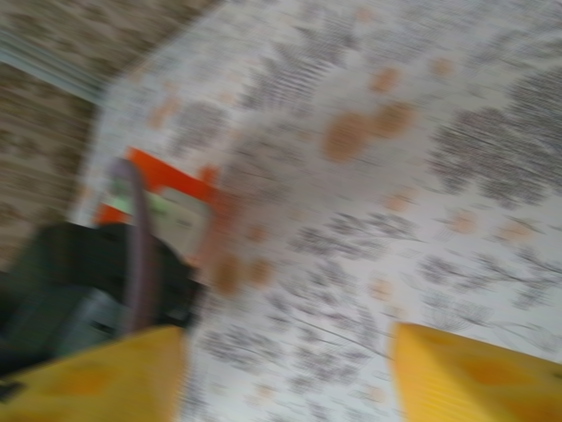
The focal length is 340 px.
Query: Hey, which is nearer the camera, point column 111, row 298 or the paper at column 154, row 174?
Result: point column 111, row 298
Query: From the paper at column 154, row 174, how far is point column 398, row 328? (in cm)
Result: 32.0 cm
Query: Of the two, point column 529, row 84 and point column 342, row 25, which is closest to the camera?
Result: point column 529, row 84
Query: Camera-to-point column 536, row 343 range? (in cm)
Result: 17.7 cm
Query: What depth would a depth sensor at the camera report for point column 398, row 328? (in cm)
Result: 8.8 cm
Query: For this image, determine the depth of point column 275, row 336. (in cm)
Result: 28.7 cm
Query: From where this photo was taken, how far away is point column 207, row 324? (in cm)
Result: 34.4 cm
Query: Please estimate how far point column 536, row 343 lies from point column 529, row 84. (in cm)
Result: 15.2 cm
